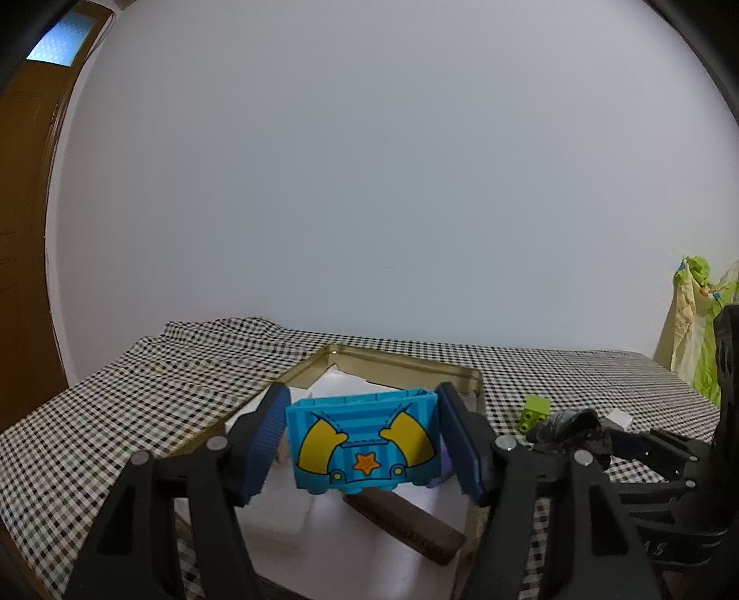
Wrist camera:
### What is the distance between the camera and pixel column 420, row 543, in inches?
4.5

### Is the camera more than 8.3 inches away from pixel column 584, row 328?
yes

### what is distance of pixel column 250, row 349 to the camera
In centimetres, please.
39.7

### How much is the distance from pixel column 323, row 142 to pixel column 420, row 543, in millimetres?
524

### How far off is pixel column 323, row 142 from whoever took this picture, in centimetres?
41.7

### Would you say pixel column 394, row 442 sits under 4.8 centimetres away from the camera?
no

